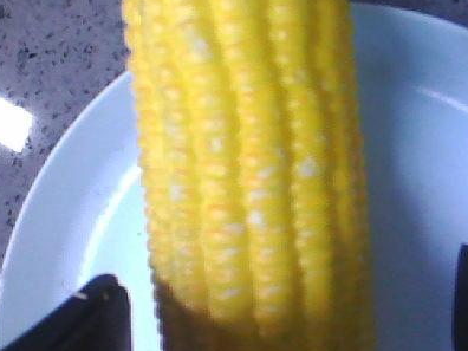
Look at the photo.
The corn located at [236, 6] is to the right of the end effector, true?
nope
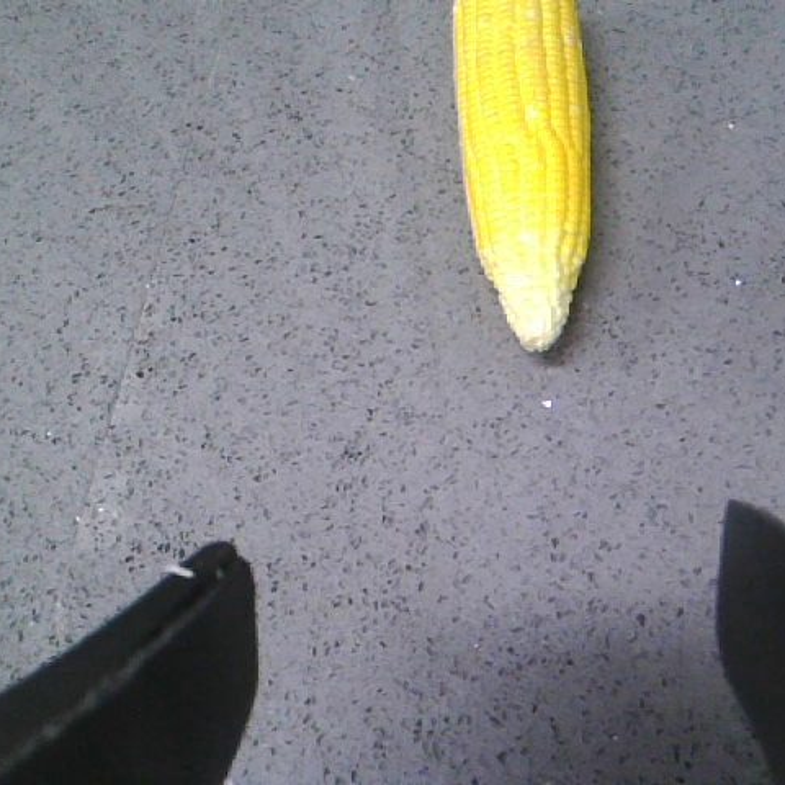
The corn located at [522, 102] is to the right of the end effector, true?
yep
